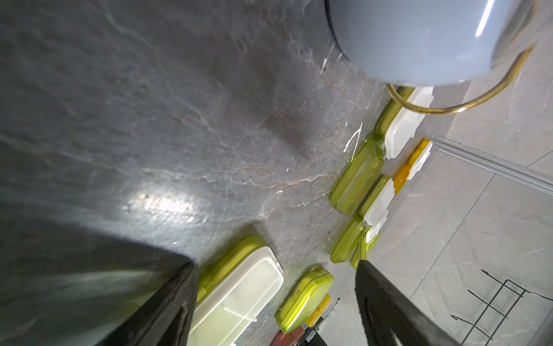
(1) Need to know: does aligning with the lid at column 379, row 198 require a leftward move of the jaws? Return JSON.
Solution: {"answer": false}
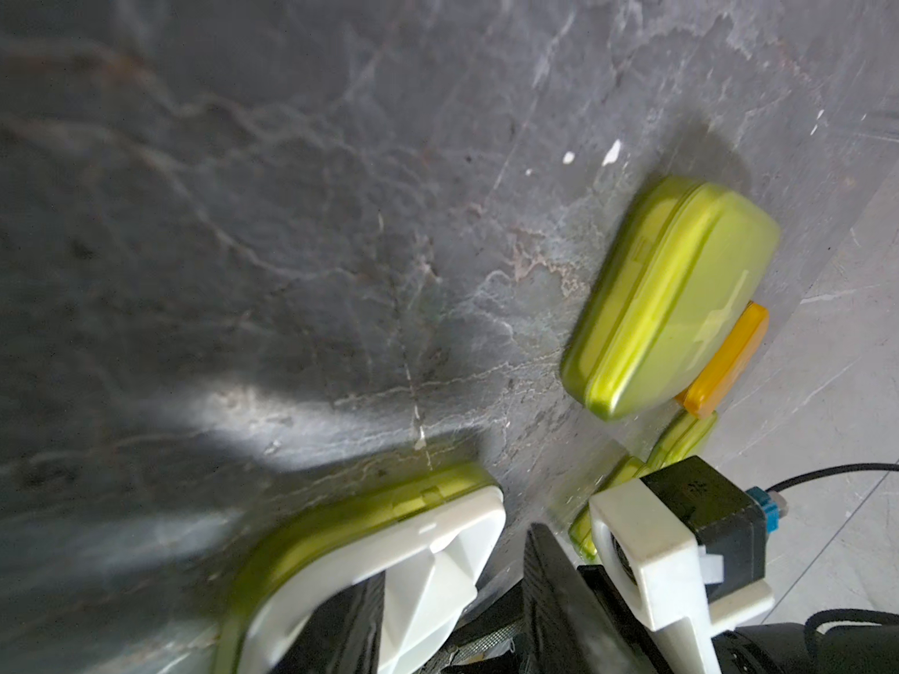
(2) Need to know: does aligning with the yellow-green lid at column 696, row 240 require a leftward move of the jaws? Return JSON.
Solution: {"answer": false}
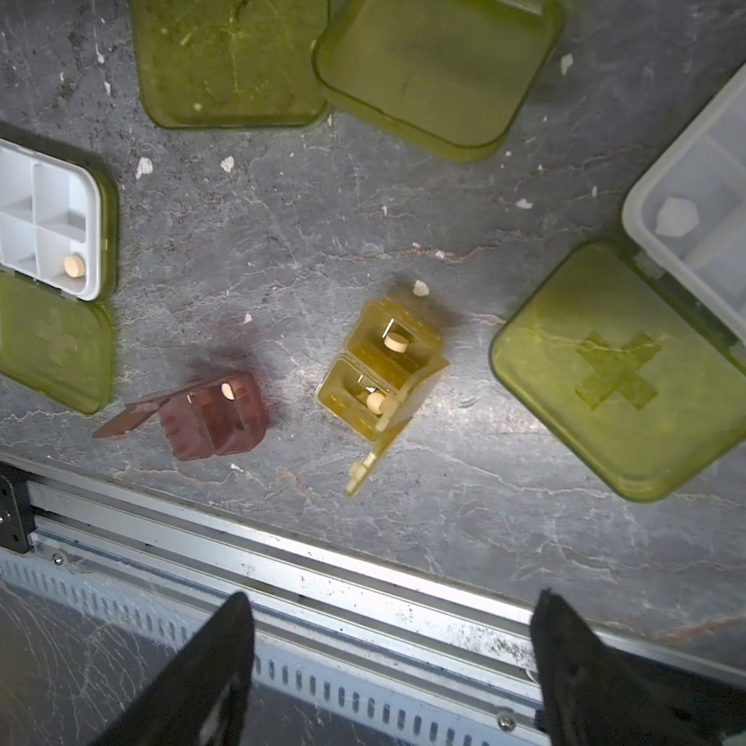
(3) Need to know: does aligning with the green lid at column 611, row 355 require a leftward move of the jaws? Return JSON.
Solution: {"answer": false}
